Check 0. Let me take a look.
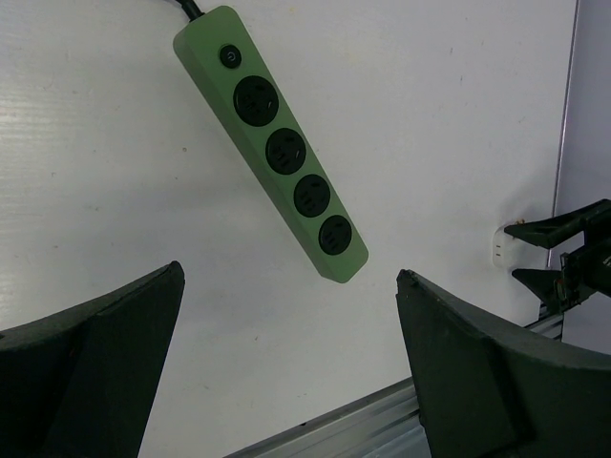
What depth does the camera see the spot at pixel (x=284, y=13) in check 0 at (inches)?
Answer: 12.3
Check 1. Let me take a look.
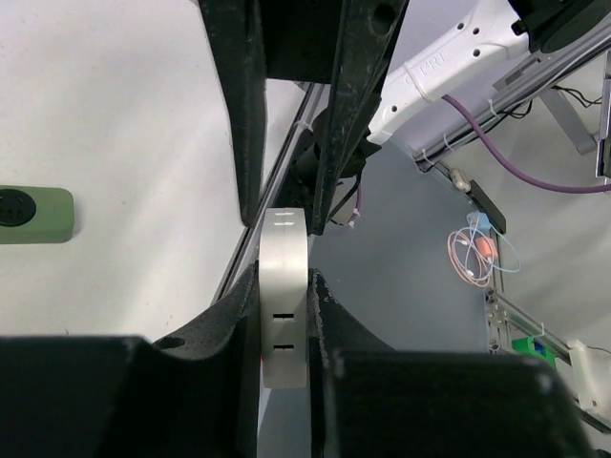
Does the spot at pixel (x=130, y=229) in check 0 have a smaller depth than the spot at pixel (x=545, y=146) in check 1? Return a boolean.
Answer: True
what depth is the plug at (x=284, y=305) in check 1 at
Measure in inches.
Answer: 5.0
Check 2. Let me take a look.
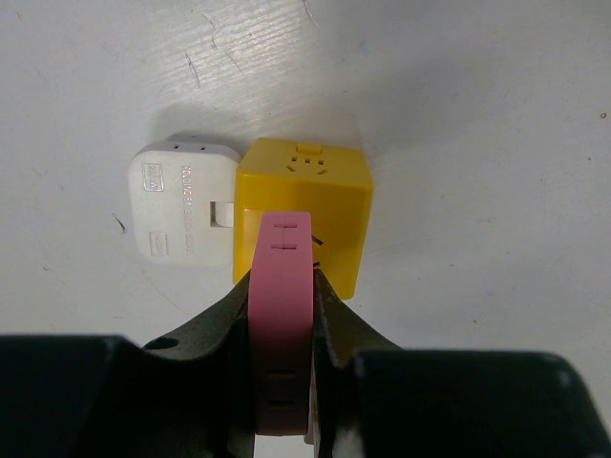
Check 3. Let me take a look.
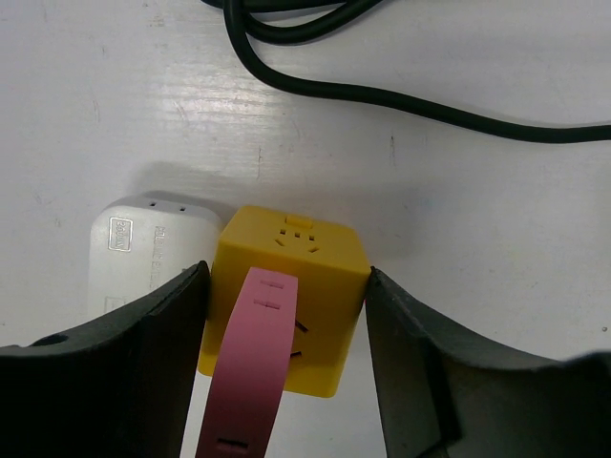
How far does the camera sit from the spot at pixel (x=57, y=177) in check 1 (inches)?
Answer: 15.1
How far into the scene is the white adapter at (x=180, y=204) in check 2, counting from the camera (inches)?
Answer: 7.4
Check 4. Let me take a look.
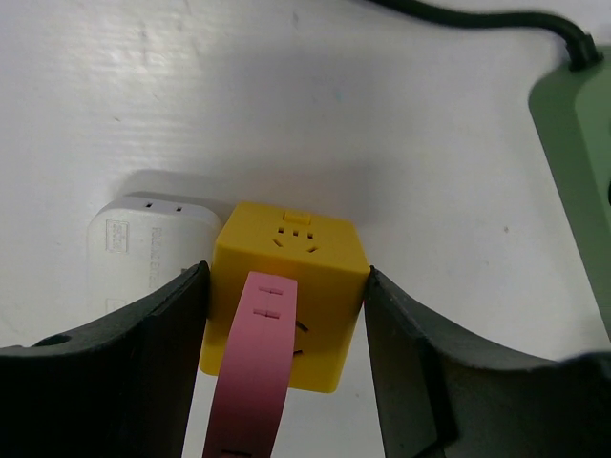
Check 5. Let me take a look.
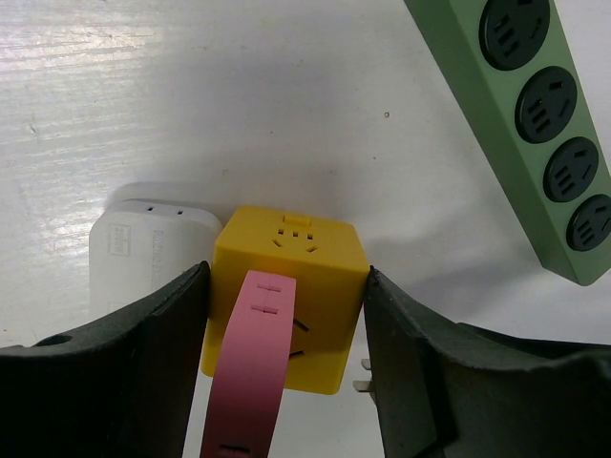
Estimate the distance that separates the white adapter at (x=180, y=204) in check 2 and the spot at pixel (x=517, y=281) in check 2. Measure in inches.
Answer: 8.4
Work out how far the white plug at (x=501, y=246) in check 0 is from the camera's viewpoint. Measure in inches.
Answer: 21.3
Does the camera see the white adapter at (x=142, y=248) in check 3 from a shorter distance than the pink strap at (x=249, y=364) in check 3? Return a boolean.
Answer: False
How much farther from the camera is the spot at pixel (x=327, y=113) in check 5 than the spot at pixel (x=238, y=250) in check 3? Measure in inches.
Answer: 2.0
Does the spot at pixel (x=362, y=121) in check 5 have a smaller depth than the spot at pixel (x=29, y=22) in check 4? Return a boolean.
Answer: False
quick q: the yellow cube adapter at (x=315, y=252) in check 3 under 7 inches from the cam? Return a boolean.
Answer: True
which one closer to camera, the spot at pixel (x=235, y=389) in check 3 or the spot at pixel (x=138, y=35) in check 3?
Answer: spot at pixel (x=235, y=389) in check 3
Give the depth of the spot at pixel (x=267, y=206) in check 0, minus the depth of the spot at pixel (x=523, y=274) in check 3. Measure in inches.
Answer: 5.2
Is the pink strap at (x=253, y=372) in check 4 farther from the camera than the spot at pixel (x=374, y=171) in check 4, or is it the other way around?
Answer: spot at pixel (x=374, y=171) in check 4
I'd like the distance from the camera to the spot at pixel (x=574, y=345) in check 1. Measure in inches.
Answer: 32.9
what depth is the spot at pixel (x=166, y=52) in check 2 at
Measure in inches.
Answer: 7.3
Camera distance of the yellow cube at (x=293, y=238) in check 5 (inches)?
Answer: 6.1
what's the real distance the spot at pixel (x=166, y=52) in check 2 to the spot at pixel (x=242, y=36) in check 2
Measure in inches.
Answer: 1.5
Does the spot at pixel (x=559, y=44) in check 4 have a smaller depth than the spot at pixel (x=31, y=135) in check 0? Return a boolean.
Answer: True
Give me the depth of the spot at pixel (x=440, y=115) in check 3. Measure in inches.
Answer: 6.6
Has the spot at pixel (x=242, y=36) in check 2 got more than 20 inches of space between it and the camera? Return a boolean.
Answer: False
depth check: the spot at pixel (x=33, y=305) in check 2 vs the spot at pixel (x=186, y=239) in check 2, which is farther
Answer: spot at pixel (x=33, y=305) in check 2
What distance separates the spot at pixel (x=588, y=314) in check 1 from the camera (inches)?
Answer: 55.6
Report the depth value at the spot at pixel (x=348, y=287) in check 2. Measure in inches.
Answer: 6.8
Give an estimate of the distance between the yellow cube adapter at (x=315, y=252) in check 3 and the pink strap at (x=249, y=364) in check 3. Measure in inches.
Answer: 2.2
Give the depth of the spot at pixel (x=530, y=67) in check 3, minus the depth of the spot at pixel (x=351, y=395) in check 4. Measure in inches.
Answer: -3.1
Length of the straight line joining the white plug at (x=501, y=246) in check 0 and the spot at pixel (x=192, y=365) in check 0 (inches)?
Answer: 17.8
